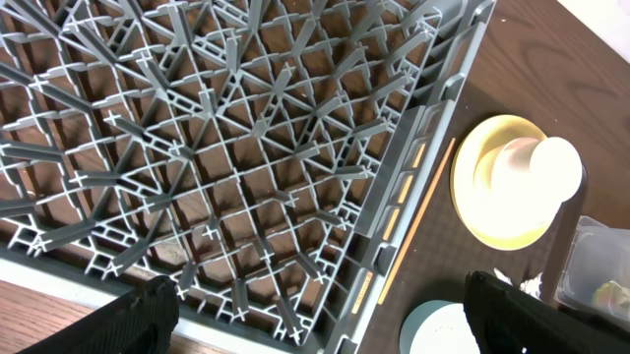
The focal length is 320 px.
Along the camera's viewing axis, the wooden chopstick seen at [445, 158] is 17 in out.
The wooden chopstick seen at [445, 158] is positioned to the gripper's right.
